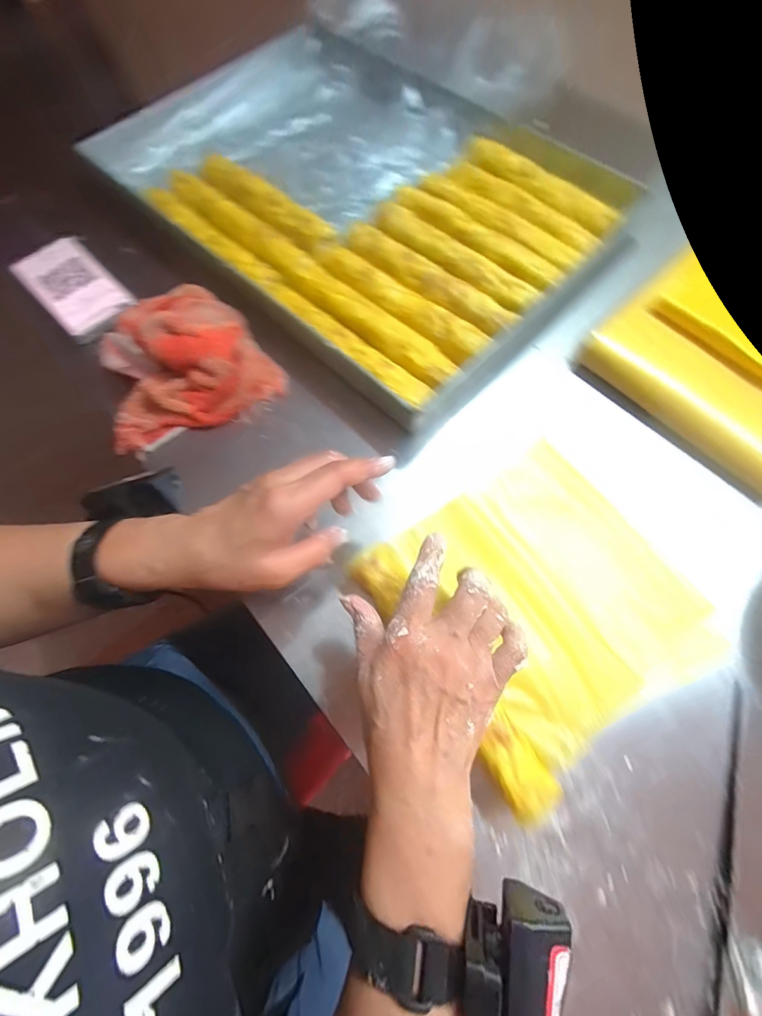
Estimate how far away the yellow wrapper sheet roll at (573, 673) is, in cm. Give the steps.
Edge pixels: (364, 548), (546, 817)
Actual size ≈ 26.3 cm
Size in pixels = sqrt((546 - 364)^2 + (817 - 548)^2) = 325 px
Focal length ≈ 390 px
Distance from the camera = focal length * actual size / size in pixels = 390 * 26.3 / 325 = 31.6 cm
